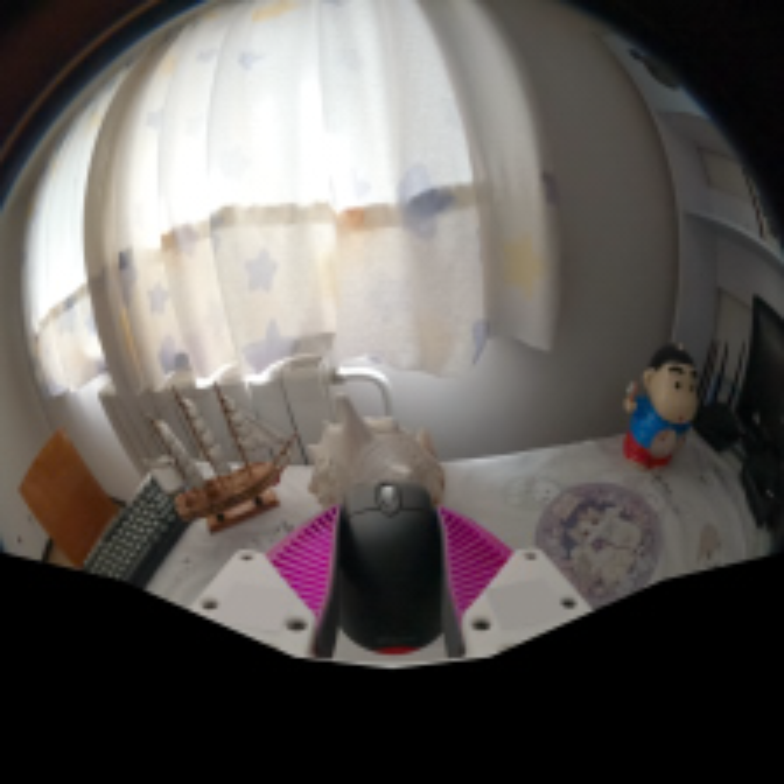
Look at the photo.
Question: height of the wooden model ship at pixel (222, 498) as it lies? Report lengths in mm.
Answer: 202 mm

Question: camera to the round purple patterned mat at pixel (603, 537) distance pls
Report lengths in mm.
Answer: 319 mm

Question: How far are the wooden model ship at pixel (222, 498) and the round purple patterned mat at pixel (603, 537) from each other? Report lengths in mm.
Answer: 548 mm

